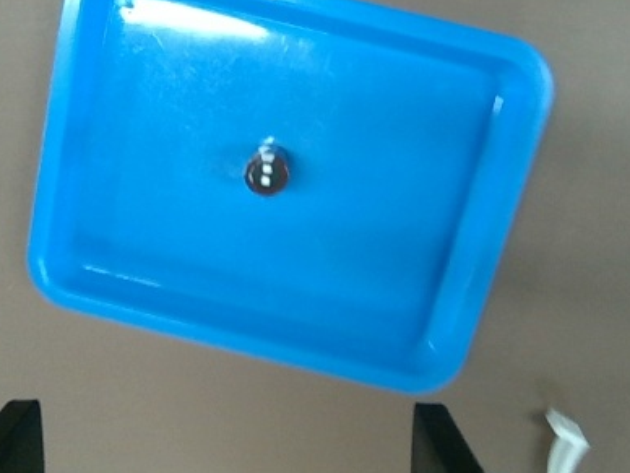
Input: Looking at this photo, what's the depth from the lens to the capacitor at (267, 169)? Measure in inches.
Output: 16.6in.
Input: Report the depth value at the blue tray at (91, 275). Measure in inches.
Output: 19.0in.
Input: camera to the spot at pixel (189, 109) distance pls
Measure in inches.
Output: 17.8in.
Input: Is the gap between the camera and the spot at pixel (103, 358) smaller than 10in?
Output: No.
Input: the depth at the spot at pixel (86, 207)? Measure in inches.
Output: 18.6in.
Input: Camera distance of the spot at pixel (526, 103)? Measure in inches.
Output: 16.9in.
